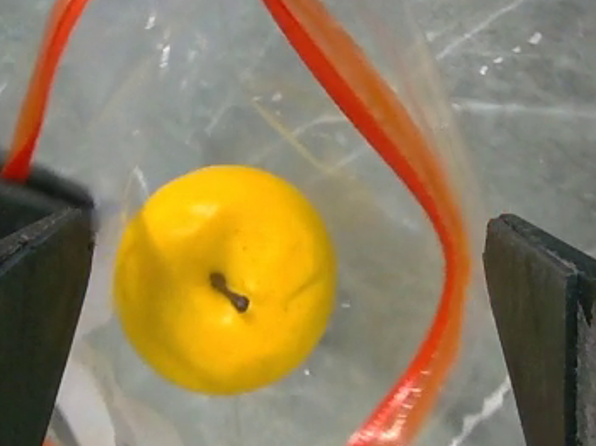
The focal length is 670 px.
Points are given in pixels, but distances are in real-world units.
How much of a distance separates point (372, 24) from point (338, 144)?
0.072 meters

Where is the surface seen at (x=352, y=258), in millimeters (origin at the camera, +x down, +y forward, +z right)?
(18, 350, 28)

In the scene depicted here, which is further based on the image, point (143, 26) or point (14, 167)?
point (143, 26)

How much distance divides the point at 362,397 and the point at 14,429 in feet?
0.784

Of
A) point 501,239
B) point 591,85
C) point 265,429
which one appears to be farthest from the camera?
point 265,429

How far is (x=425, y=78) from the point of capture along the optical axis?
35.1 centimetres

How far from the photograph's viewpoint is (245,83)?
388 mm

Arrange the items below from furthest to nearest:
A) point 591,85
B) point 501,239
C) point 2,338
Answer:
point 591,85 → point 501,239 → point 2,338

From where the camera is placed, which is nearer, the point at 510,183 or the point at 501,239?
the point at 501,239

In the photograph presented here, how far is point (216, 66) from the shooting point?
1.303 ft

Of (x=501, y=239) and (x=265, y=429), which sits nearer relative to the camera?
(x=501, y=239)

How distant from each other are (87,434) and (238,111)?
200mm

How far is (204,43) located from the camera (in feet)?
1.322

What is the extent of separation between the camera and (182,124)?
39.9 cm

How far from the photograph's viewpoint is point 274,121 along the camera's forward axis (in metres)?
0.378

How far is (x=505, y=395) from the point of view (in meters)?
0.315

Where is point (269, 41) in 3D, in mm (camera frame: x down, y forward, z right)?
(-108, 388, -17)

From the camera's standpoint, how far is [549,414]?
0.112m

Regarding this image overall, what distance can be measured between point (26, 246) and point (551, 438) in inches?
3.82

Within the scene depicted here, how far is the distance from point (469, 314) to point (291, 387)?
0.098 meters

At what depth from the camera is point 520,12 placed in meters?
0.339

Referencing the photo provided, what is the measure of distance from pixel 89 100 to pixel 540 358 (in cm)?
37.1

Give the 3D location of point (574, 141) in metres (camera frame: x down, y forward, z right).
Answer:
(-0.040, 0.321, 0.135)
